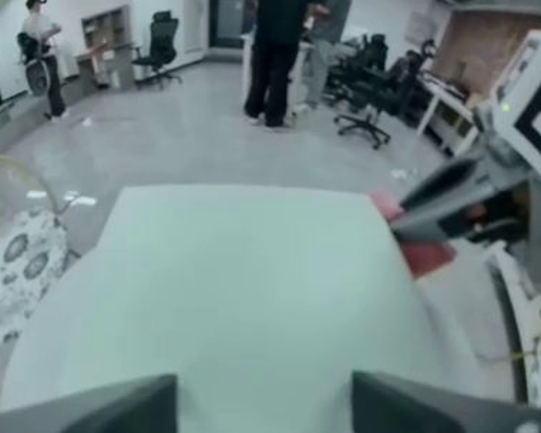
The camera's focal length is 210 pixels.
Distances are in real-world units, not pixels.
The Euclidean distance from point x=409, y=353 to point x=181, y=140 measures 195 cm.
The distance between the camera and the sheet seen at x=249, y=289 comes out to 10 cm.
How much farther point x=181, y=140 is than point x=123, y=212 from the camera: 159 cm.
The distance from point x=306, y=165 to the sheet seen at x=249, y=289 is 167 cm.
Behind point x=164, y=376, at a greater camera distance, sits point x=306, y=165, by 162 cm.
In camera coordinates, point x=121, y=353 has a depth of 8 cm.
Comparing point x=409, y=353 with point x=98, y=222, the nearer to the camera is point x=409, y=353.
